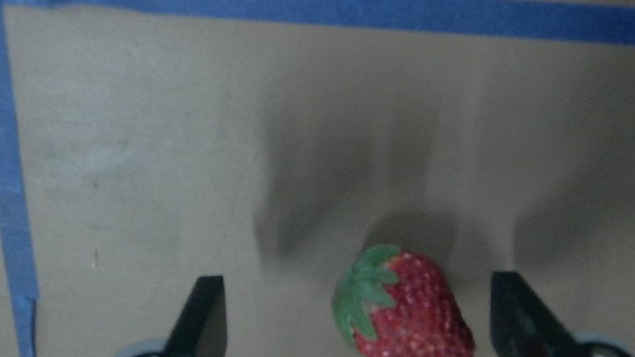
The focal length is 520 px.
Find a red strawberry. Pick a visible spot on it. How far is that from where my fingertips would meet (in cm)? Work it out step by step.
Where the fingertips would meet: pixel (356, 294), depth ≈ 16.0 cm
Red strawberry: pixel (396, 311), depth ≈ 13.4 cm
Ahead = object depth - fingertip depth = 13.4 - 16.0 = -2.6 cm
Right of the fingertips ≈ 0.8 cm
Down from the fingertips ≈ -0.5 cm
Distance = sqrt(ahead^2 + right^2 + down^2) = sqrt((-2.6)^2 + 0.8^2 + (-0.5)^2) = 2.8 cm
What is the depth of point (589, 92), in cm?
14.1
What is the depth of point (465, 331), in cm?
13.9
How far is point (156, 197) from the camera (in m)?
0.16
